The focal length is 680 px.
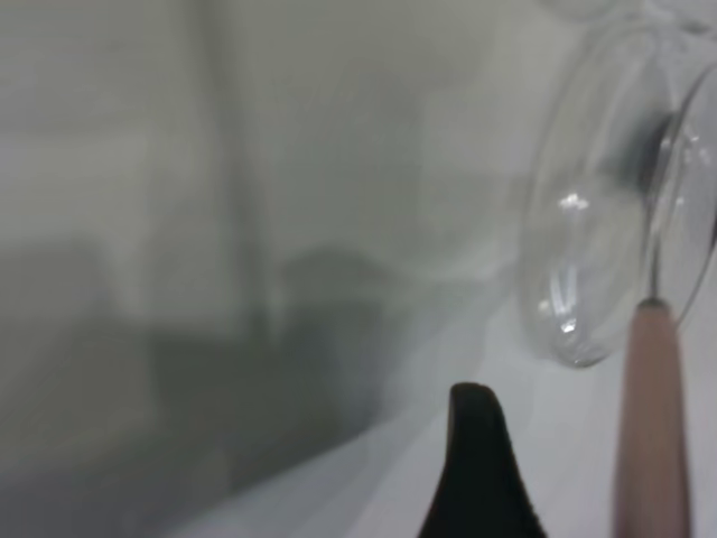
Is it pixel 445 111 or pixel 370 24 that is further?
pixel 445 111

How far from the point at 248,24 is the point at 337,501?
0.298 feet

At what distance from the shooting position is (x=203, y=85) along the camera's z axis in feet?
0.291

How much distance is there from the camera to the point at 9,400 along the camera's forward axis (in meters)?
0.080

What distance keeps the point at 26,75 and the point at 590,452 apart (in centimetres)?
22.8

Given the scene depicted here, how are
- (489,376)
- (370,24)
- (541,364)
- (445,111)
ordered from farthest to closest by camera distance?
1. (541,364)
2. (489,376)
3. (445,111)
4. (370,24)

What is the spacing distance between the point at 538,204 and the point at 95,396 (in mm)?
113

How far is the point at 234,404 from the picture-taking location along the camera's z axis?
0.355 ft

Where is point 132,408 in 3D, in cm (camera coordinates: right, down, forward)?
(-3.2, 1.8, 9.4)

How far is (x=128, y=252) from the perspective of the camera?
87 millimetres

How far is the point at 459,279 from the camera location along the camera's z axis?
0.491ft

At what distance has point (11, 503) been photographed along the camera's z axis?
84 millimetres

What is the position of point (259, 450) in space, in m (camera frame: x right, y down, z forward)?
(-0.018, 0.029, 0.115)

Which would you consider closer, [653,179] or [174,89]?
[174,89]

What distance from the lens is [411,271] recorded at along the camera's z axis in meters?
0.135

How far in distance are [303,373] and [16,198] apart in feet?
0.187

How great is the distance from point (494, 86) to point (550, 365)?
92 millimetres

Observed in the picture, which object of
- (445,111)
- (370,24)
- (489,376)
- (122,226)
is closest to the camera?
(122,226)

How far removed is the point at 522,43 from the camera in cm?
14.3

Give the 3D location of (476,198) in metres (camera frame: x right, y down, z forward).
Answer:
(0.023, -0.017, 0.145)

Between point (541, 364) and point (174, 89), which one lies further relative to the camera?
point (541, 364)

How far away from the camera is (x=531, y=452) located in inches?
8.15
